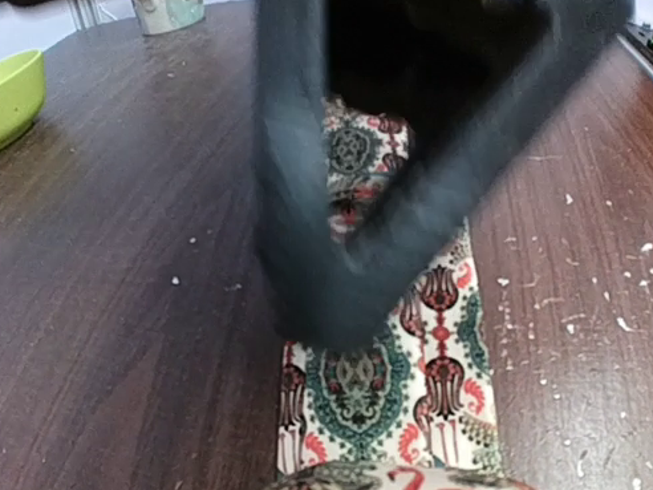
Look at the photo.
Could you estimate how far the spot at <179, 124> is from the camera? The camera is 25.7 centimetres from the spot at <179, 124>.
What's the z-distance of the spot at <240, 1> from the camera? I'd say 49.9 centimetres.
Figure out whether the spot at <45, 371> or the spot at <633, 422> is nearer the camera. Pretty sure it's the spot at <633, 422>.
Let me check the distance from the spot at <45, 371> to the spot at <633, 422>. It's about 19.7 centimetres.
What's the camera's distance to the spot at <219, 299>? About 15.4 centimetres.
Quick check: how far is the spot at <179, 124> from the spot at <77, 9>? Straight line: 55.1 centimetres.
